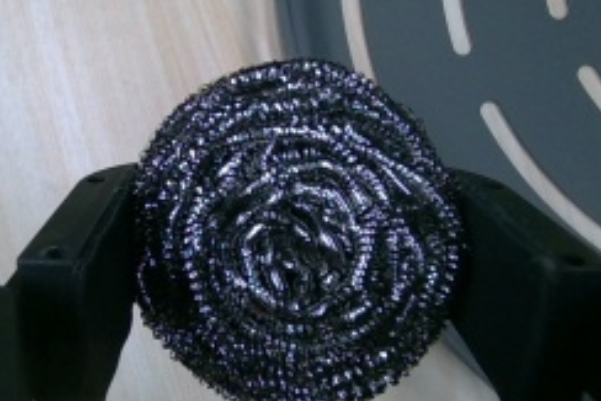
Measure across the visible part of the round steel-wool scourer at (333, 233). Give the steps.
Actual span: about 4.5 cm
Endpoints: (144, 242), (461, 228)
Apparent span = sqrt((461 - 144)^2 + (242 - 228)^2) = 317 px
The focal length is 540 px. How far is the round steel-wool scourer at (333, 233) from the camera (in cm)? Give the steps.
Distance = focal length * actual span / apparent span = 540 * 4.5 / 317 = 7.7 cm
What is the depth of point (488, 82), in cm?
21.2
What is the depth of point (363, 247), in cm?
7.0
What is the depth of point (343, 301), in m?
0.070
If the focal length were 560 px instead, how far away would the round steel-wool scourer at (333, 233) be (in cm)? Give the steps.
Distance = focal length * actual span / apparent span = 560 * 4.5 / 317 = 7.9 cm
